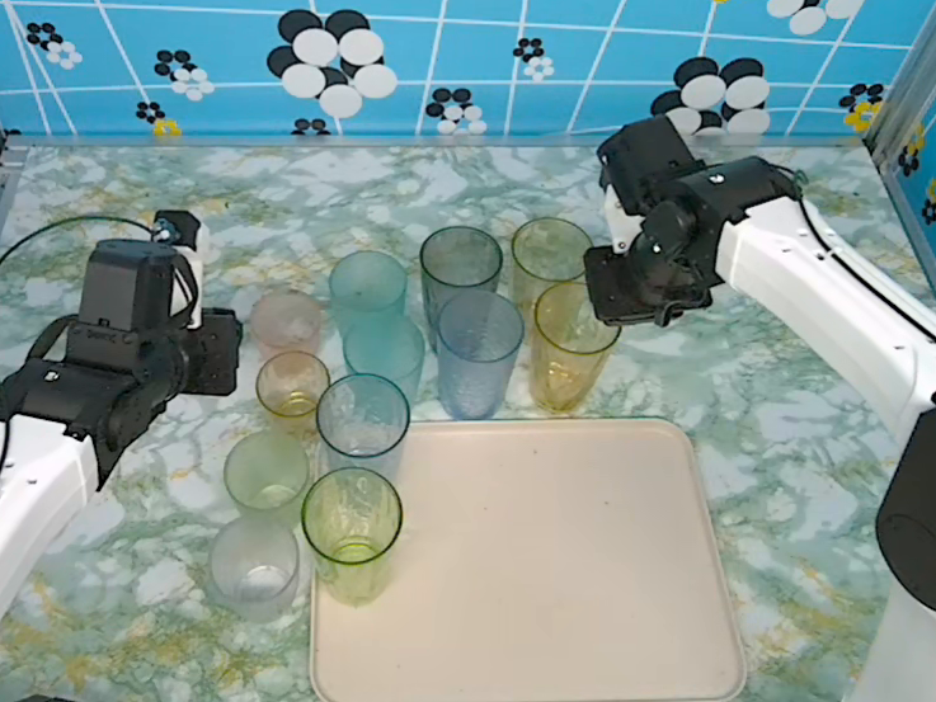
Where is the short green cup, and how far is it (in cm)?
(266, 469), 93.5 cm
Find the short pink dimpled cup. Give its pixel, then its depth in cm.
(283, 320), 101.4 cm
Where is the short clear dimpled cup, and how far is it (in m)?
(253, 568), 0.876 m
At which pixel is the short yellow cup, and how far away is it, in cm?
(291, 385), 97.3 cm
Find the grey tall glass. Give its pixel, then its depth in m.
(461, 259), 0.964 m
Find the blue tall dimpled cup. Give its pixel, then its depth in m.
(475, 328), 0.945 m
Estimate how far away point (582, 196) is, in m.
1.170
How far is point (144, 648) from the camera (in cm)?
83.8
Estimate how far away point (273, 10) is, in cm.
111.0
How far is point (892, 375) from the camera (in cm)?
52.2
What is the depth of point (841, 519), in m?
0.910
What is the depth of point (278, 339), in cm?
101.1
